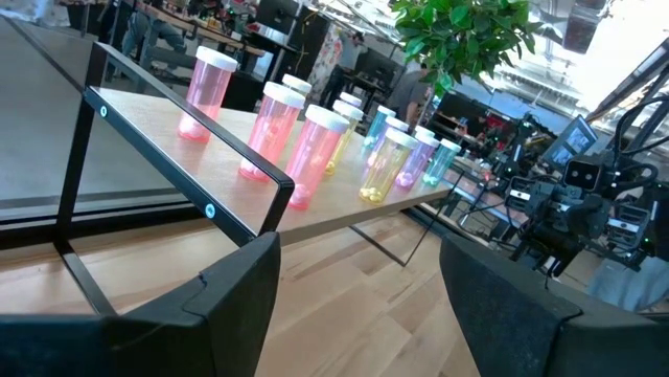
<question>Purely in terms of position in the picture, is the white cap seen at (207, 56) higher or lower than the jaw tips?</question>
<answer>higher</answer>
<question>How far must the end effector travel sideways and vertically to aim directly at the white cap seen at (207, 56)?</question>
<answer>0.097 m to the left; 0.063 m up</answer>
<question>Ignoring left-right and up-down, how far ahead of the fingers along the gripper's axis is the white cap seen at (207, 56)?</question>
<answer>0.144 m</answer>
